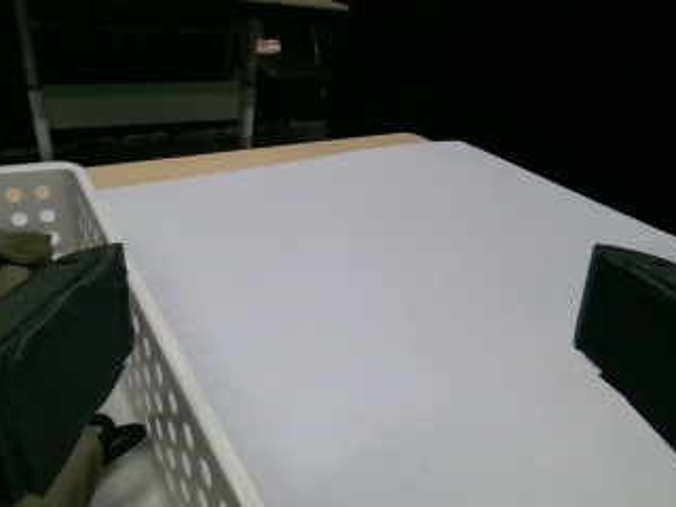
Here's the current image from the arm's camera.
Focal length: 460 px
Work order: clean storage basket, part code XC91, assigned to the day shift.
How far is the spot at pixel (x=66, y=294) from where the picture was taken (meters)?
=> approximately 0.069 m
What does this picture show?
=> A table with a plain white surface is seen between two dark gripper fingers, with a white perforated basket holding olive-brown items on the left and a dark background behind.
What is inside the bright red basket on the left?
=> The basket is white, not red, and it holds something olive-brown with a black loop-like piece.
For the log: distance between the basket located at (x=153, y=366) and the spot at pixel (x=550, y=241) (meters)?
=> approximately 0.427 m
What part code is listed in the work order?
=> The part code listed is XC91.
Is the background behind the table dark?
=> Yes, it is mostly dark.
